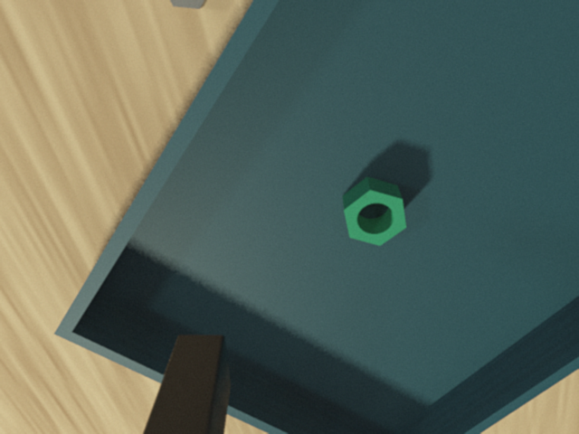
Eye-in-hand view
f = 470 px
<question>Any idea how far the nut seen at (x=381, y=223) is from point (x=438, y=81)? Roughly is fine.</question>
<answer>5 centimetres</answer>
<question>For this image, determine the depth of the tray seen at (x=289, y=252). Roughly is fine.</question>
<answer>18 centimetres from the camera.</answer>
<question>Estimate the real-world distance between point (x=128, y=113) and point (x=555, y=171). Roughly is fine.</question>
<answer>Looks like 14 centimetres.</answer>
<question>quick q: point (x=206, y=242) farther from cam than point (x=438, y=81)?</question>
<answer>yes</answer>
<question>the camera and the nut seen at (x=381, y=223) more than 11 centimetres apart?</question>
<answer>yes</answer>
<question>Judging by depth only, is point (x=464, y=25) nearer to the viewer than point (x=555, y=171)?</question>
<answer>yes</answer>
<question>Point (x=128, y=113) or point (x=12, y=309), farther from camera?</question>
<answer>Point (x=12, y=309) is deeper.</answer>
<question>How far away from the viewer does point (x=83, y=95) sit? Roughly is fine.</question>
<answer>Depth: 15 centimetres.</answer>
